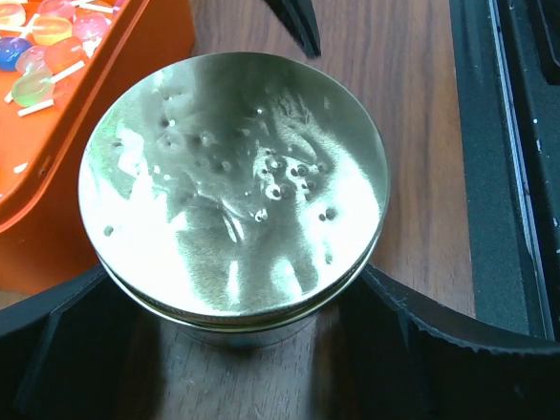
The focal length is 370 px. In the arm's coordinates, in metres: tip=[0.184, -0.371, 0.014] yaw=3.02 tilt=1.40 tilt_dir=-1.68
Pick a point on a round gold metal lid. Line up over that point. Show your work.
Round gold metal lid: at (234, 174)
Where the gripper would land: (240, 258)
Gap right in the image ≈ 0.005 m
Gap up in the image ≈ -0.001 m
Image right, in the arm's axes = (cos(yaw), sin(yaw)) = (cos(3.02), sin(3.02)) = (-0.993, 0.121)
Image up, in the arm's axes = (-sin(yaw), cos(yaw)) = (-0.121, -0.993)
Move = gap right × image right + gap up × image up = 0.005 × (-0.993, 0.121) + (-0.001) × (-0.121, -0.993) = (-0.005, 0.002) m
Goal = tip + move = (0.184, -0.371) + (-0.005, 0.002) = (0.179, -0.369) m
Distance to move = √((-0.005)² + 0.002²) = 0.005 m
Already lined up (within 0.02 m)? 0.005 < 0.02, so yes
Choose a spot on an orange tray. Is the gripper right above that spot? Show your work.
Orange tray: at (18, 239)
Where the gripper would land: (240, 258)
Gap right in the image ≈ -0.063 m
Gap up in the image ≈ -0.009 m, ignoring height (the point only appears above the landing spot because of the viewpoint)
Image right, in the arm's axes = (cos(yaw), sin(yaw)) = (cos(3.02), sin(3.02)) = (-0.993, 0.121)
Image up, in the arm's axes = (-sin(yaw), cos(yaw)) = (-0.121, -0.993)
Move = gap right × image right + gap up × image up = -0.063 × (-0.993, 0.121) + (-0.009) × (-0.121, -0.993) = (0.064, 0.001) m
Goal = tip + move = (0.184, -0.371) + (0.064, 0.001) = (0.248, -0.370) m
Distance to move = √(0.064² + 0.001²) = 0.064 m
Lined up (within 0.02 m)? 0.064 ≥ 0.02, so no
